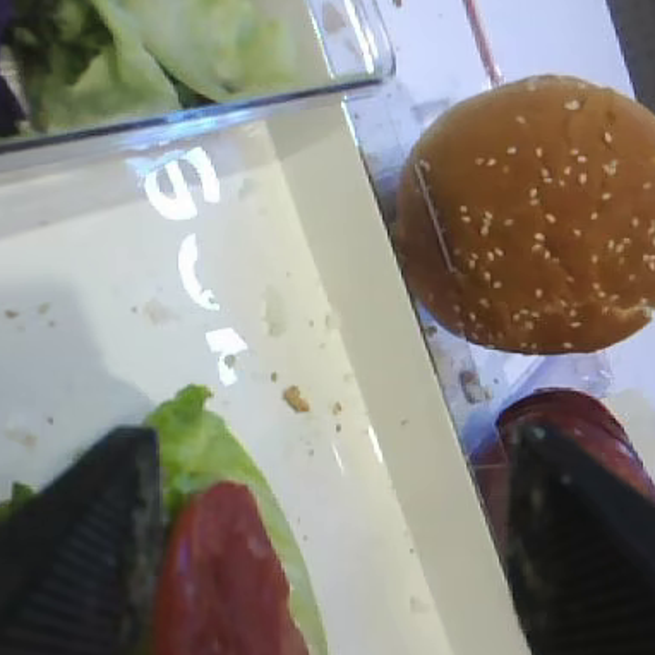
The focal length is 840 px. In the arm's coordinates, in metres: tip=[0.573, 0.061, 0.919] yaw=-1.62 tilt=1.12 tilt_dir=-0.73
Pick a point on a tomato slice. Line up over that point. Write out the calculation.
Tomato slice: at (230, 654)
Where the gripper would land: (8, 531)
Error right in the image ~ 0.021 m
Error up in the image ~ -0.022 m
Image right, in the arm's axes = (cos(yaw), sin(yaw)) = (cos(-1.62), sin(-1.62)) = (-0.049, -0.999)
Image up, in the arm's axes = (-sin(yaw), cos(yaw)) = (0.999, -0.049)
Move = error right * image right + error up * image up = 0.021 * (-0.049, -0.999) + (-0.022) * (0.999, -0.049) = (-0.023, -0.020) m
Target = tip + move = (0.573, 0.061) + (-0.023, -0.020) = (0.550, 0.041) m
Length of the move = sqrt((-0.023)**2 + (-0.020)**2) = 0.030 m
Lined up already (within 0.02 m)? 0.030 >= 0.02, so no
